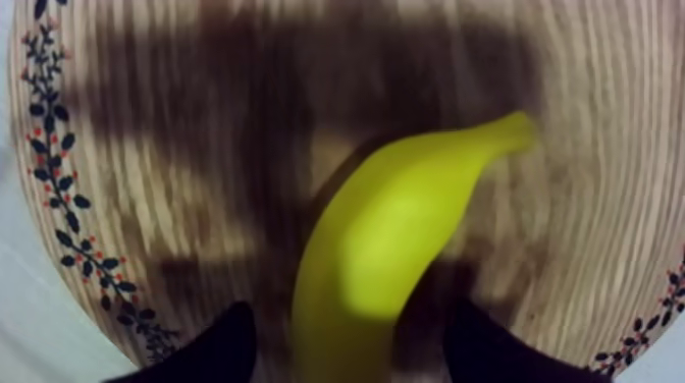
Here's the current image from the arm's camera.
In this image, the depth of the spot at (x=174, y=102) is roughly 11.8 cm.
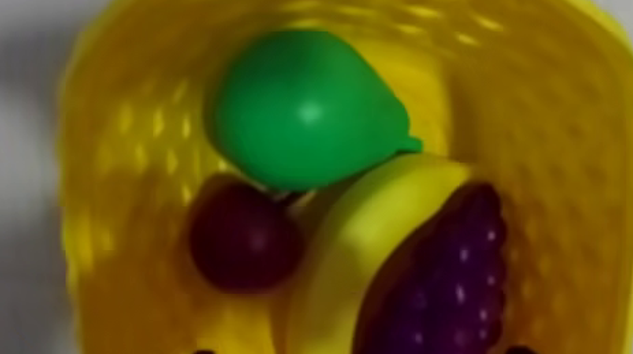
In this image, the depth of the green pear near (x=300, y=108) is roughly 19.8 cm.
